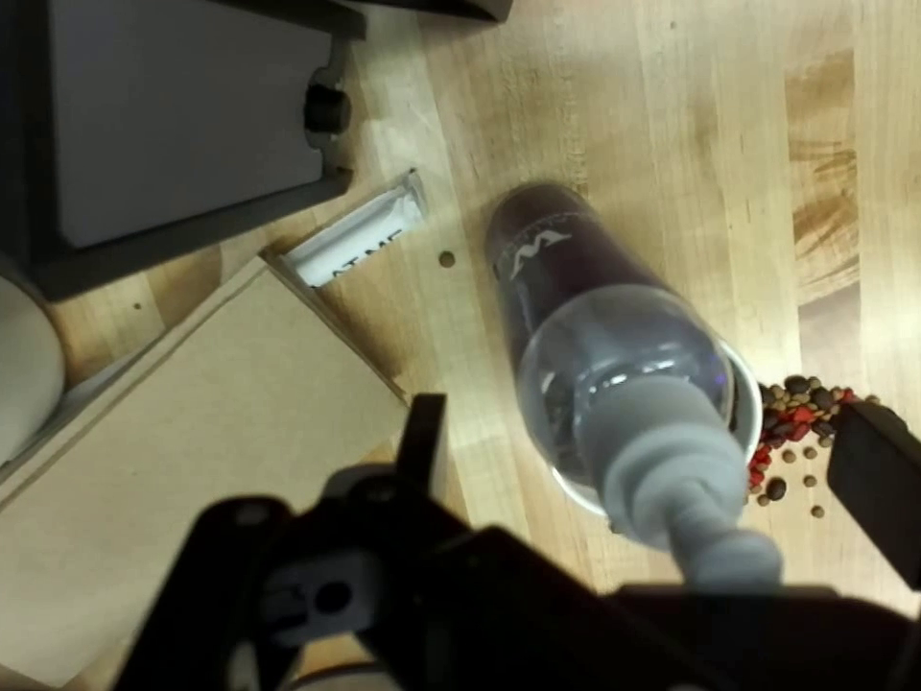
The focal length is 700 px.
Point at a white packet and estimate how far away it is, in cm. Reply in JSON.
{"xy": [360, 233], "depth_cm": 27.4}
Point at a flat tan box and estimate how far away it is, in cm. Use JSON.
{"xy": [185, 460], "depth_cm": 28.5}
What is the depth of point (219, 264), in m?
0.287
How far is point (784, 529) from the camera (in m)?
0.338
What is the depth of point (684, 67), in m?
0.269
